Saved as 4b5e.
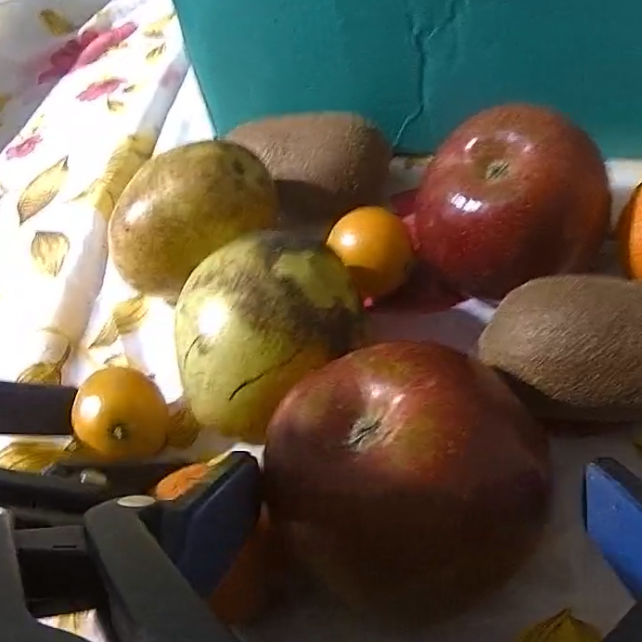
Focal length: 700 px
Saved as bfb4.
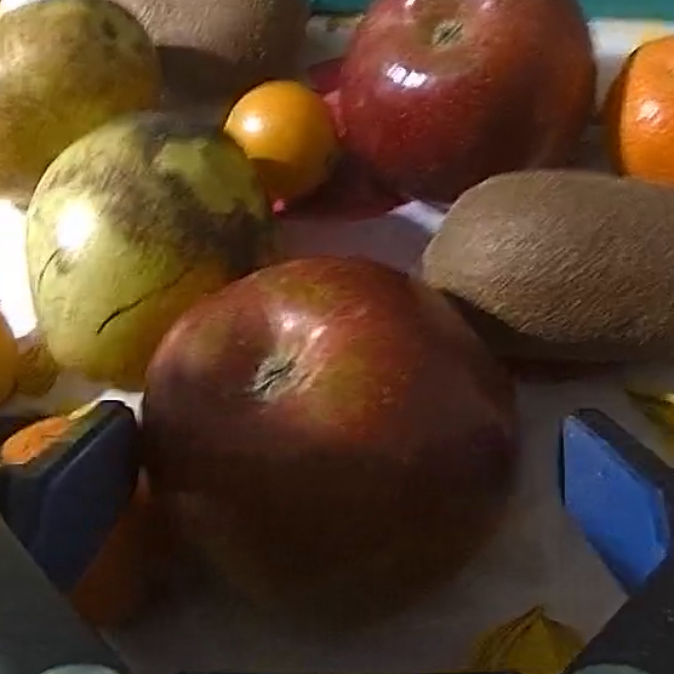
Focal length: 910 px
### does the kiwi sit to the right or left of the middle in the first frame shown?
Right.

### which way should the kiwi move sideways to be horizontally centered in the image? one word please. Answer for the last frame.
Left.

